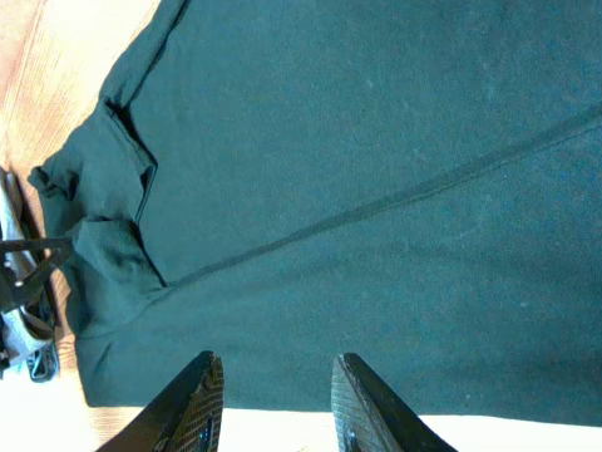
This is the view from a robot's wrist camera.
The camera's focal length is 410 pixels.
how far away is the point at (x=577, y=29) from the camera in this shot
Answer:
174mm.
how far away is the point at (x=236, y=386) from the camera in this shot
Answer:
341mm.
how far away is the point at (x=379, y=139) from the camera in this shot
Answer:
234mm.
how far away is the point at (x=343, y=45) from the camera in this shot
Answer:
239mm.
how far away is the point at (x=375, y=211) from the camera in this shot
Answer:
241mm.
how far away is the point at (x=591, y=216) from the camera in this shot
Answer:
180mm.
